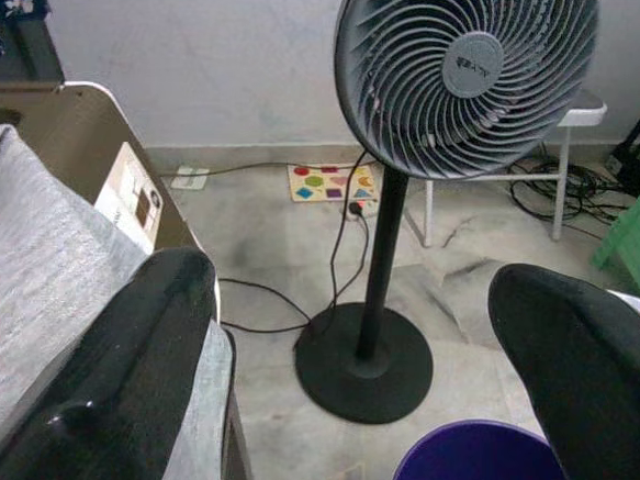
Measured point to point, the surface at column 360, row 129 and the surface at column 495, row 130 are 0.147 meters apart.
Measured point to point, the surface at column 213, row 465 and the surface at column 438, row 298 are 0.964 meters apart.
Measured point to point, the surface at column 624, row 476 and the surface at column 639, row 265 are 1.223 meters apart.
Of the pair the surface at column 438, row 298 and the surface at column 360, row 129, the one farther out is the surface at column 438, row 298.
The depth of the surface at column 410, row 247 is 1.205 meters.
